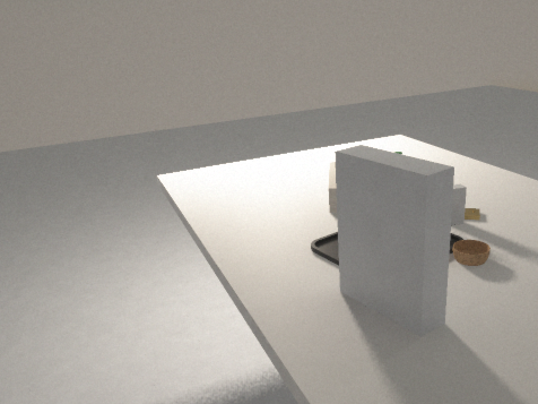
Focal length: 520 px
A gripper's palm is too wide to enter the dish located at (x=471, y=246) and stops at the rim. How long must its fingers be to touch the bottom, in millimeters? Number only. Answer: 20
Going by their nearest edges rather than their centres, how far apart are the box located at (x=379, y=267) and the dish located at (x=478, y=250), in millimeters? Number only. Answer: 167
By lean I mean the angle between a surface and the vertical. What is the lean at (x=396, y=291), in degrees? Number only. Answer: 0
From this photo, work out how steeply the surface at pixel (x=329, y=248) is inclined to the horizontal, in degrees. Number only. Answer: 7
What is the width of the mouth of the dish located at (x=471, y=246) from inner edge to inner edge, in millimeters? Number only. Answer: 63
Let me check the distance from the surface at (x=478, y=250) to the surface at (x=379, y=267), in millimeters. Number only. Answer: 293
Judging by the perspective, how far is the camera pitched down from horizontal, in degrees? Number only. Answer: 20
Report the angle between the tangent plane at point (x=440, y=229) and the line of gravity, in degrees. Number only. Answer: 0
